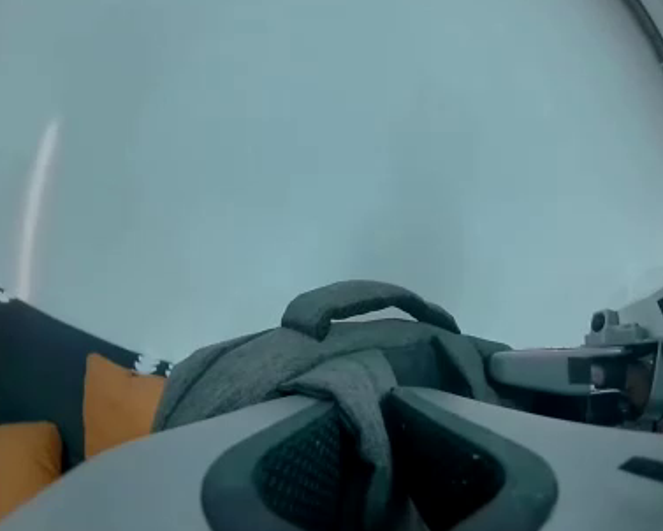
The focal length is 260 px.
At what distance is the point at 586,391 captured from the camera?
0.407 feet

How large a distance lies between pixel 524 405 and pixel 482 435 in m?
0.156

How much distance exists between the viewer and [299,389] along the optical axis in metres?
0.103

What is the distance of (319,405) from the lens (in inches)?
3.79

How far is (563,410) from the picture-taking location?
0.460 ft

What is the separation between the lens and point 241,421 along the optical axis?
85mm

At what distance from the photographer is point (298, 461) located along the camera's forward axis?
0.076 meters

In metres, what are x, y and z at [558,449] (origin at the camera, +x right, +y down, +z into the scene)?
(0.057, 0.050, 0.046)

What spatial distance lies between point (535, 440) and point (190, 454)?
96 millimetres

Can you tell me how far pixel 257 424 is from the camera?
0.270 feet

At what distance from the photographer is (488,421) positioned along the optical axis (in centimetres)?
7.0

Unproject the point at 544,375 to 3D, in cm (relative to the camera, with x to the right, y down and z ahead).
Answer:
(14.8, 8.1, 14.5)

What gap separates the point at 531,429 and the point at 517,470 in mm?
23

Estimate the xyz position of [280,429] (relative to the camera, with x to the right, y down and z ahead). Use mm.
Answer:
(-18, 52, 78)

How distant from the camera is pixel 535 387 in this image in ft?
0.487

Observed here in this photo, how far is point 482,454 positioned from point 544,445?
18 millimetres
